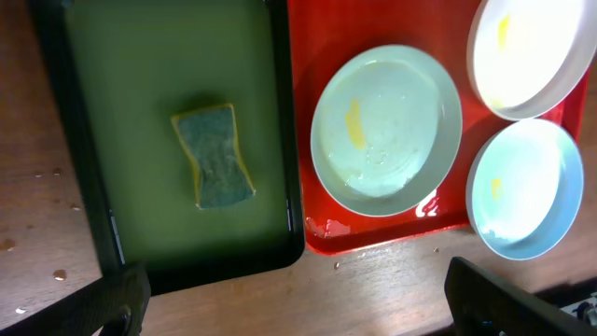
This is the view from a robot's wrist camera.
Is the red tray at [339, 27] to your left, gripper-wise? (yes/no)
No
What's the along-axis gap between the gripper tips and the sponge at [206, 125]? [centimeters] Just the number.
19.0
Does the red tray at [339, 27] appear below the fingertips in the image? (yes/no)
No
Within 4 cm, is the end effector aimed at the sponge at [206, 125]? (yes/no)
No
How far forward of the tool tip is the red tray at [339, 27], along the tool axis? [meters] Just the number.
0.269
